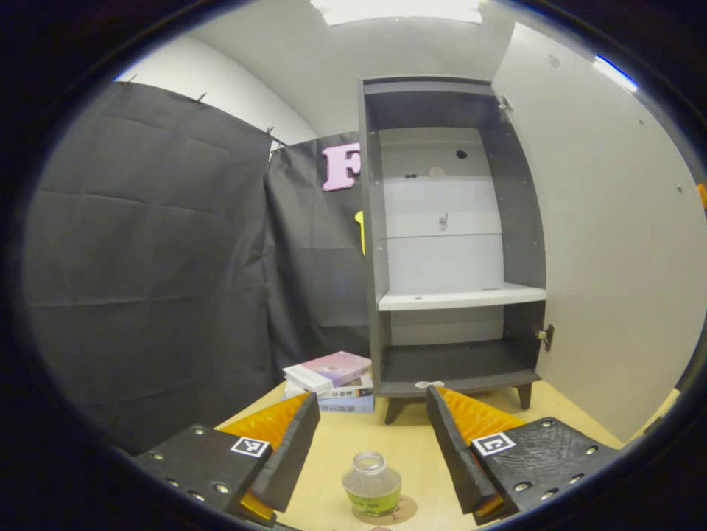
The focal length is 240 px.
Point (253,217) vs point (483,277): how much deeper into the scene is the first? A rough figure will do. approximately 54 centimetres
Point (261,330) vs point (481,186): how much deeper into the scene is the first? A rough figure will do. approximately 44 centimetres
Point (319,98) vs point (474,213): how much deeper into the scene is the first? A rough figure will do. approximately 155 centimetres
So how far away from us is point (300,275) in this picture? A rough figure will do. approximately 117 centimetres
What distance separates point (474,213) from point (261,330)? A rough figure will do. approximately 112 centimetres
